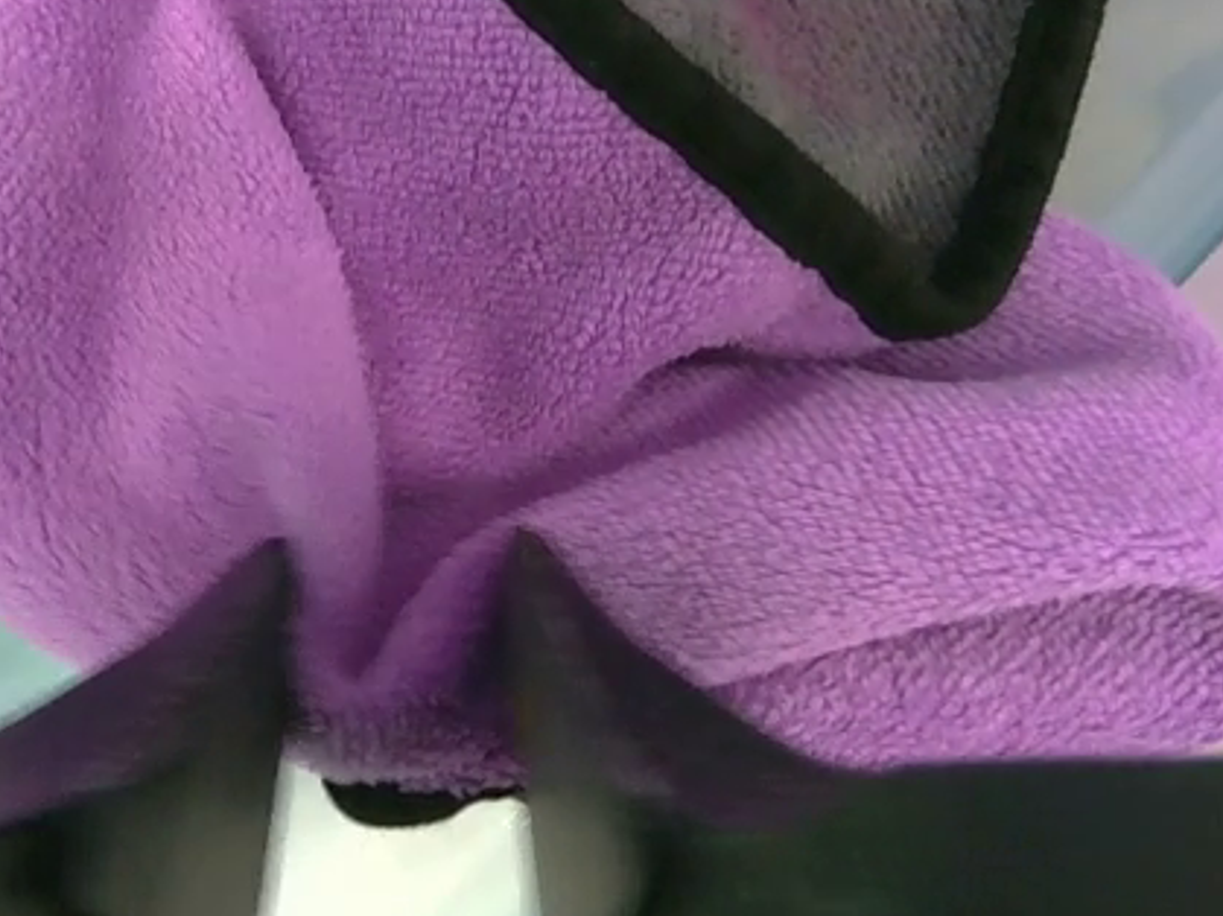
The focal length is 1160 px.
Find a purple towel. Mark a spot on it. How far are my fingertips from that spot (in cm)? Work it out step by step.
Where the fingertips would meet: pixel (403, 563), depth ≈ 14.9 cm
Purple towel: pixel (299, 258), depth ≈ 14.0 cm
Forward = object depth - fingertip depth = 14.0 - 14.9 = -0.9 cm
Right of the fingertips ≈ -1.2 cm
Down from the fingertips ≈ -3.8 cm
Straight-line distance = sqrt(forward^2 + right^2 + down^2) = sqrt((-0.9)^2 + (-1.2)^2 + (-3.8)^2) = 4.1 cm
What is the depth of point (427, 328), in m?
0.144
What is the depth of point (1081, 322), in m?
0.148
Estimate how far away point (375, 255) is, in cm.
14.5
